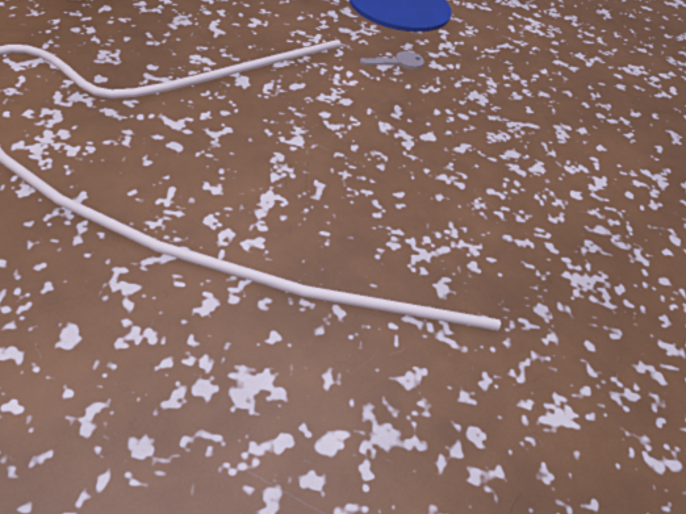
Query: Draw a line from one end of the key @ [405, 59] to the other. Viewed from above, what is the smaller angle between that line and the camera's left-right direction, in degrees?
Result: 27
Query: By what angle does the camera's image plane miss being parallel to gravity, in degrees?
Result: 46
